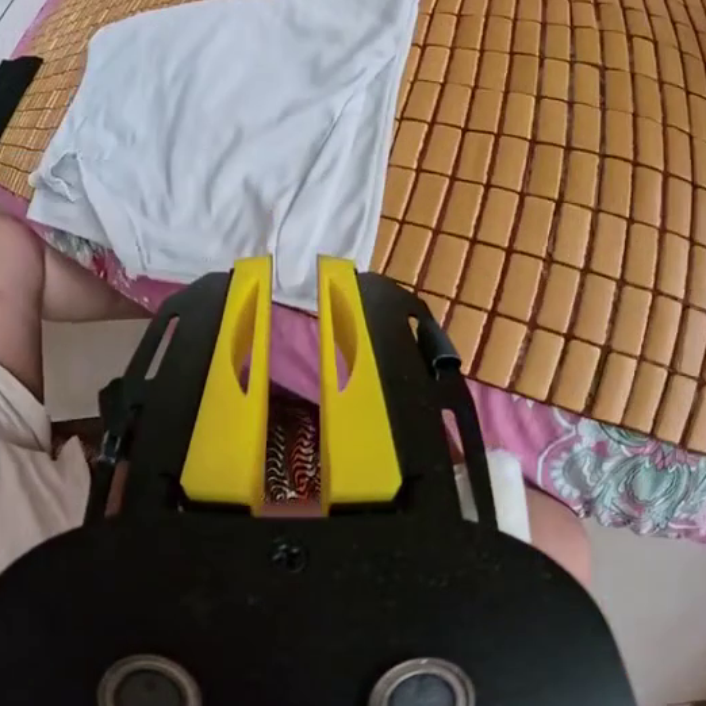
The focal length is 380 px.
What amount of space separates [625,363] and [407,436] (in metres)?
0.212

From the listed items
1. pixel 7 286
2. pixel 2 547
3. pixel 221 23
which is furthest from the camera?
pixel 7 286

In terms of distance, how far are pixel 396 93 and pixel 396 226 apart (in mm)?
117

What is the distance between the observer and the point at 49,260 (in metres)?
0.470

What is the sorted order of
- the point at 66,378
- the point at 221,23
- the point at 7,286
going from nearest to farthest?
the point at 221,23 < the point at 7,286 < the point at 66,378

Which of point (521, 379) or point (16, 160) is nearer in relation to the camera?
point (521, 379)

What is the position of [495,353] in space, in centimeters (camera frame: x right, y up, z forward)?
(9.0, -0.3, 23.6)

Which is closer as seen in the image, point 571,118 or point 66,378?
point 571,118

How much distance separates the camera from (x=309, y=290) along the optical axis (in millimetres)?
262

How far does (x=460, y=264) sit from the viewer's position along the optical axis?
0.244 meters

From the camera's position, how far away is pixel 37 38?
520mm

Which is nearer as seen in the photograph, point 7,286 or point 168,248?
point 168,248

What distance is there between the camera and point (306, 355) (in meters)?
0.271

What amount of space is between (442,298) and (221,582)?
0.223 m

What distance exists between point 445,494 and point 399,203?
0.231 m

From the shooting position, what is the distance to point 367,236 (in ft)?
0.853

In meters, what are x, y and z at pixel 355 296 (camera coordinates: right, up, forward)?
(0.001, 0.014, 0.099)

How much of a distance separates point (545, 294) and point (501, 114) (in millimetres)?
138

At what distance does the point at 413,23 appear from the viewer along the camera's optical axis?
0.255 m

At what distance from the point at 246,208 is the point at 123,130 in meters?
0.236

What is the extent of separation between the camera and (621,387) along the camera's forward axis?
21.3 centimetres

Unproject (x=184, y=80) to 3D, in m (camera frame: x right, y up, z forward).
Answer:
(-0.181, 0.295, 0.316)

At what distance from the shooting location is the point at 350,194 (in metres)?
0.263
